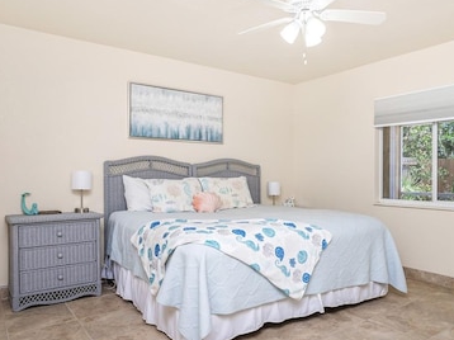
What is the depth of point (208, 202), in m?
4.000
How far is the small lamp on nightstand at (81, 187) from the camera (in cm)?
365.0
